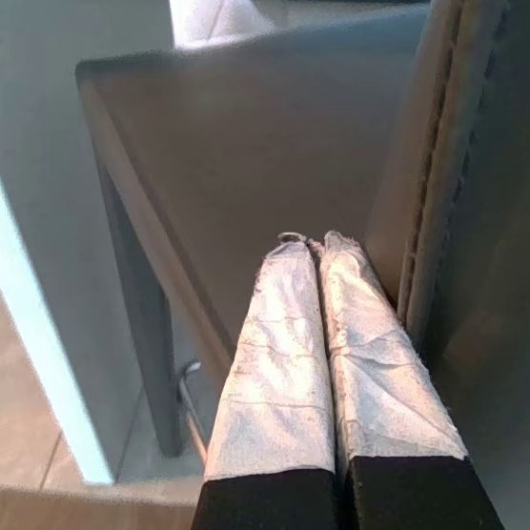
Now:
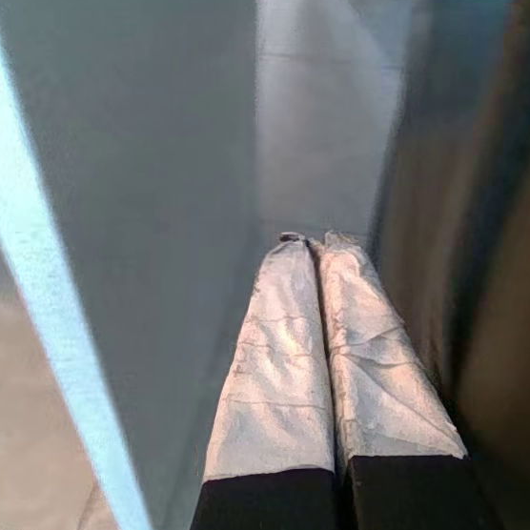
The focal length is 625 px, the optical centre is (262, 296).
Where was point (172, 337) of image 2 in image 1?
[112, 296]
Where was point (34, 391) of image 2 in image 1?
[0, 369]
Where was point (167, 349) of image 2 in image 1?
[108, 305]
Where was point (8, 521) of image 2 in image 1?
out of view
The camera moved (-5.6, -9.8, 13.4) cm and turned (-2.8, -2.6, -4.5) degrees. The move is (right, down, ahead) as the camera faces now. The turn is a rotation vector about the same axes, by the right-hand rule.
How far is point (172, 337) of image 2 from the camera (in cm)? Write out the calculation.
Match in image 1: (112, 296)
Lens distortion: small
With the camera's turn undone = (112, 296) rotated by (2.8, 2.6, 4.5) degrees = (143, 255)
Parallax in y = 255 - 337 = -82 px
Pixels from centre = 255 - 296 = -41 px
Depth = (focal length * move down - pixels from centre * move ahead) / parallax = (625 * (-9.8) - (-41) * 13.4) / (-82) = (-6125 - (-549.4)) / (-82) = -5575.6 / (-82) = 68.0 cm
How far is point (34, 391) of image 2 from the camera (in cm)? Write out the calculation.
Match in image 1: (0, 369)
Lens distortion: small
With the camera's turn undone = (0, 369) rotated by (2.8, 2.6, 4.5) degrees = (30, 318)
Parallax in y = 318 - 391 = -73 px
Pixels from centre = 318 - 296 = 22 px
Depth = (focal length * move down - pixels from centre * move ahead) / parallax = (625 * (-9.8) - 22 * 13.4) / (-73) = (-6125 - 294.8) / (-73) = -6419.8 / (-73) = 87.9 cm
